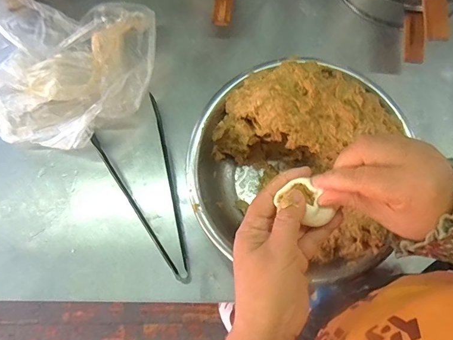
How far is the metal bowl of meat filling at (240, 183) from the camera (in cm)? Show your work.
Opposite edges: (312, 59), (314, 284)
Actual span ≈ 30.0 cm
Span in pixels = √((314 - 312)² + (284 - 59)²) = 225 px
Focal length ≈ 370 px
Distance = focal length · actual span / span in pixels = 370 · 30.0 / 225 = 49.3 cm
